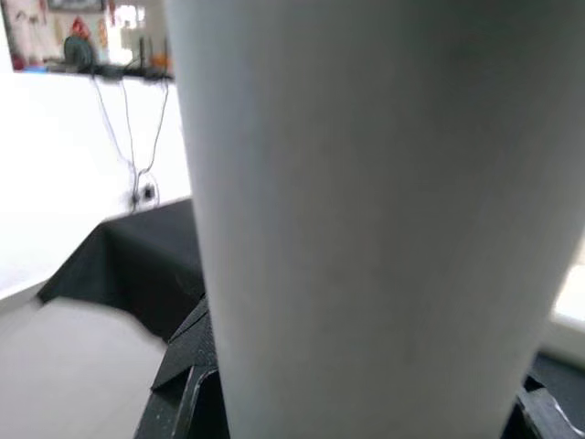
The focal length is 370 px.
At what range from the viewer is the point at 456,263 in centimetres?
4.5

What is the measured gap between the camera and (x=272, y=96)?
42 mm

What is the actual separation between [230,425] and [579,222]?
0.062 metres

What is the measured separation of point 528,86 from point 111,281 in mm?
521

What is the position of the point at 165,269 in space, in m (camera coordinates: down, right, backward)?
(0.065, -0.149, -0.432)

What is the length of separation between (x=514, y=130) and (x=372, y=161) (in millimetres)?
16

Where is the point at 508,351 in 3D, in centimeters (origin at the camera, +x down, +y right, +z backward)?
(2.0, 3.2, -5.4)

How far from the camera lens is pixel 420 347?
5.0cm

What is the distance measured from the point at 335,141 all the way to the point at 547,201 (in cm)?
2.7

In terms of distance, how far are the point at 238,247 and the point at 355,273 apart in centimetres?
1.7

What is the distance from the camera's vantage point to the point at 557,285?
53 mm

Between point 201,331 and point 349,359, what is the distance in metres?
0.036

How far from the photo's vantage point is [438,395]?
0.176 ft

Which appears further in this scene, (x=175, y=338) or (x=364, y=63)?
(x=175, y=338)

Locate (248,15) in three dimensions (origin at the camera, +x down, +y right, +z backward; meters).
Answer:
(-0.022, -0.005, -0.041)

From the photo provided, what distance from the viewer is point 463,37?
3.7 cm

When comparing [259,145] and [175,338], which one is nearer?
[259,145]

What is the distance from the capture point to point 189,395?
0.204 ft

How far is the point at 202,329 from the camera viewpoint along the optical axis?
0.077 meters

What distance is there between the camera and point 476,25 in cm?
3.6
